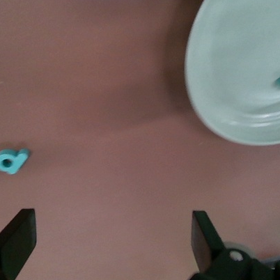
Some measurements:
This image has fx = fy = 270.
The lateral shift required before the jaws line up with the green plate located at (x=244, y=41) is 4.3 inches right.
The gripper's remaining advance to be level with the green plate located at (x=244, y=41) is 3.4 inches.
